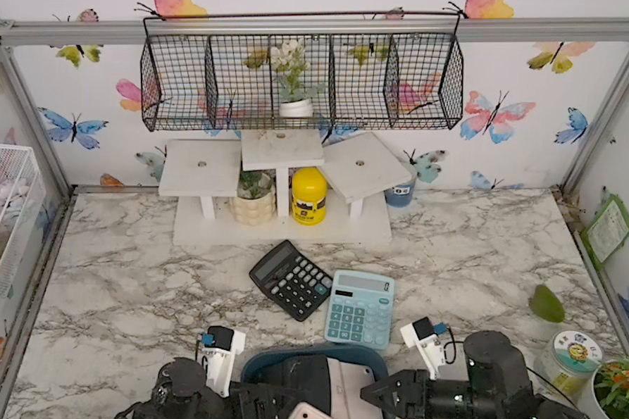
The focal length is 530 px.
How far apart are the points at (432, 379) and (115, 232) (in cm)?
75.2
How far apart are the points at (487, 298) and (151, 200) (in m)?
0.759
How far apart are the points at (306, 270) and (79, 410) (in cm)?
48.0
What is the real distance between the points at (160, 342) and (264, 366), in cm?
21.7
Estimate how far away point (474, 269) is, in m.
1.097
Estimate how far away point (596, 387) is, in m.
0.808
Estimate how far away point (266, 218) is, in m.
1.134
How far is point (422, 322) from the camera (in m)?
0.780
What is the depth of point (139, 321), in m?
1.015
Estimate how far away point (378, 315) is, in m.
1.000
